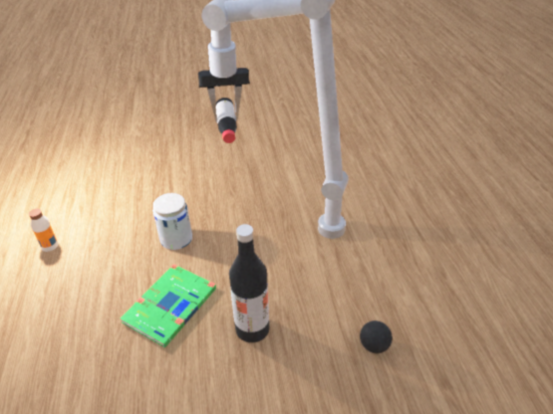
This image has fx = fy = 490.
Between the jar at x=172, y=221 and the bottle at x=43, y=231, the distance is 34.1 cm.
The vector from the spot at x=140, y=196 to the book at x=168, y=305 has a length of 44.0 cm.
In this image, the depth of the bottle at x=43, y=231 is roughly 123.2 cm.
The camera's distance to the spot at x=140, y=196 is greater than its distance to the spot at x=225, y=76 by 35.7 cm.
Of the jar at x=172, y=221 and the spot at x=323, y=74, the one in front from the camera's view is the spot at x=323, y=74.
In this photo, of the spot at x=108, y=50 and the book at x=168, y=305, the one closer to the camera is the book at x=168, y=305.
